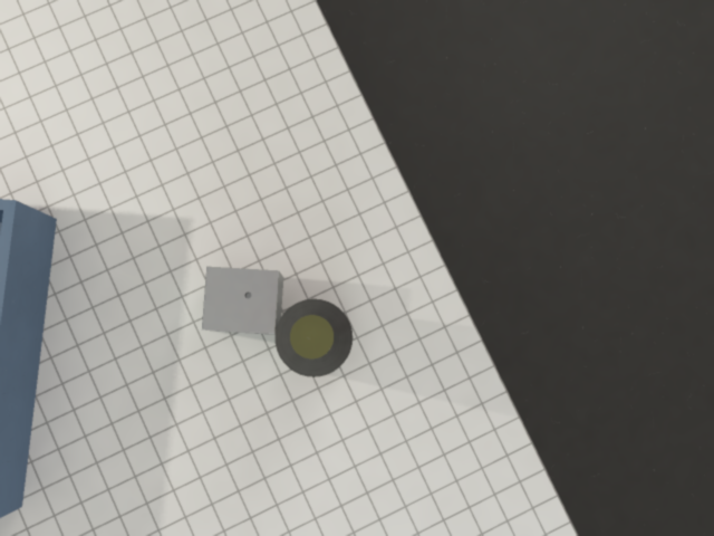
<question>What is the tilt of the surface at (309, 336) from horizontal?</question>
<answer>0°.</answer>
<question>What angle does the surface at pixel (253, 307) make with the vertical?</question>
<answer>90°.</answer>
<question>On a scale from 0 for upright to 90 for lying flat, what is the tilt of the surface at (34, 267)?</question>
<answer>0°.</answer>
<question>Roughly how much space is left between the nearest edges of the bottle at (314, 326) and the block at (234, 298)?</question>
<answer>0.5 centimeters.</answer>
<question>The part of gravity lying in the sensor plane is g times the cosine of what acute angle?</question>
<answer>84°.</answer>
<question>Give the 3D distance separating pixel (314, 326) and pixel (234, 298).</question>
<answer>13.6 centimeters.</answer>
